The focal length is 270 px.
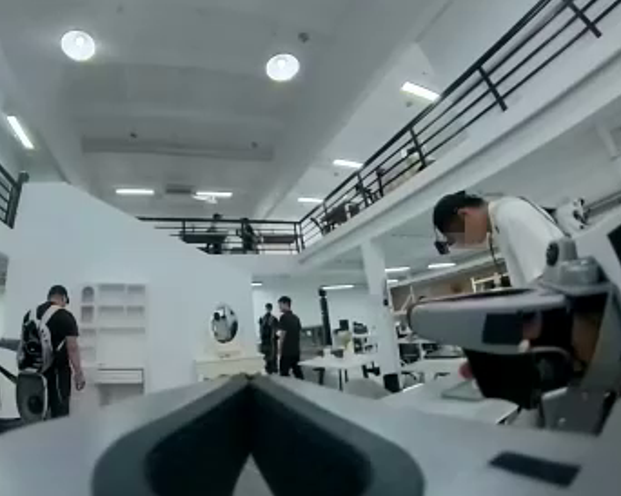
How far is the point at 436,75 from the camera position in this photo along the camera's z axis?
11.365 ft

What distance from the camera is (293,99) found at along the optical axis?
577.5cm

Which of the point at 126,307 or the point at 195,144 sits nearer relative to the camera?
the point at 126,307

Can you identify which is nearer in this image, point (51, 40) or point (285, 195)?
point (51, 40)

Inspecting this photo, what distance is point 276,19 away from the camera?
385.9 cm

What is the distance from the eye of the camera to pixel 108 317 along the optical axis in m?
3.060

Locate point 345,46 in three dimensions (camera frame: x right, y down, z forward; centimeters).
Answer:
(76.1, -356.2, 430.3)

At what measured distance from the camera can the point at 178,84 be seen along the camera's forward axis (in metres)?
4.686

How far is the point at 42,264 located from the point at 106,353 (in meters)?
1.647

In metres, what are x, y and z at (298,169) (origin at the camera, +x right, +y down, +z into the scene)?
(-0.271, -2.027, 6.989)

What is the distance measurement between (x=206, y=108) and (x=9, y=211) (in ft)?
14.797

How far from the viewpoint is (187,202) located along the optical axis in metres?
8.616

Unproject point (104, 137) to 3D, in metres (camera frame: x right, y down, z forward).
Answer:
(-5.052, -2.844, 5.355)

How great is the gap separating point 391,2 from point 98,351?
6.573 m

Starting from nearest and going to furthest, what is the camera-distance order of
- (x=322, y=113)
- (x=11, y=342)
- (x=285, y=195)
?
(x=11, y=342) < (x=322, y=113) < (x=285, y=195)

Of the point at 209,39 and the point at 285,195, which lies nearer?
the point at 209,39

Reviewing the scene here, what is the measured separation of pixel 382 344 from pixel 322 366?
6.587ft

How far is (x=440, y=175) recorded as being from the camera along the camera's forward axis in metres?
3.279

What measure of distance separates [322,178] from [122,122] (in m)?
5.899

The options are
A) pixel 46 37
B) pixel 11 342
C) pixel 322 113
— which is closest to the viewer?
pixel 11 342

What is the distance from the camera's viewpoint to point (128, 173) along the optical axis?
266.75 inches

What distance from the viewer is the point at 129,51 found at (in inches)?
142.38

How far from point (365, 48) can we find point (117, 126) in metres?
5.674
